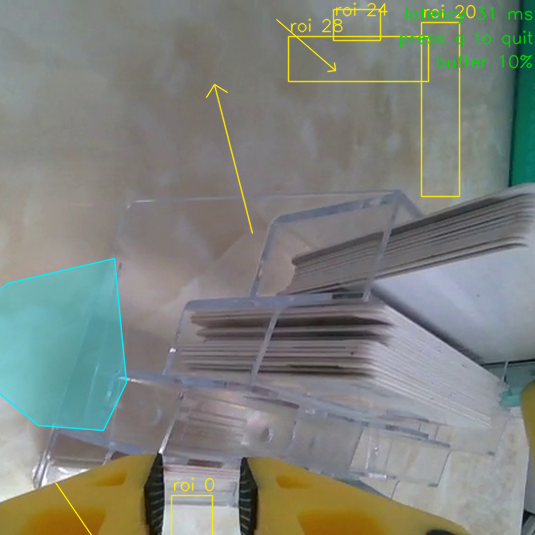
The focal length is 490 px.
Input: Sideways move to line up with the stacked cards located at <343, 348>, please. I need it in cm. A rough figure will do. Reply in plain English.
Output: Measured sideways from the fingers, the position of the stacked cards located at <343, 348> is 3 cm right.
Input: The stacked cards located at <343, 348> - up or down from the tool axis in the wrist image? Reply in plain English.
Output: To point right at the stacked cards located at <343, 348>, the image-frame shift for the gripper is up.
